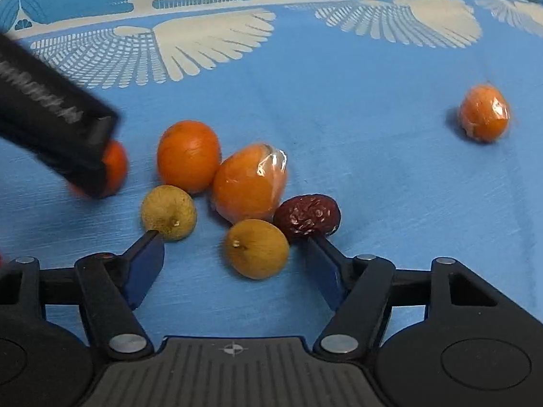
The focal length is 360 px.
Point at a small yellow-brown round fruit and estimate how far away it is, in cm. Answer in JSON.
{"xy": [255, 245], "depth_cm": 14.0}
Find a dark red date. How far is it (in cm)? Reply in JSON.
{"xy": [303, 215], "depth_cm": 15.6}
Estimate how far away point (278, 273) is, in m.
0.145
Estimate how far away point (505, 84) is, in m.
0.255
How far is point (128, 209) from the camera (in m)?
0.176
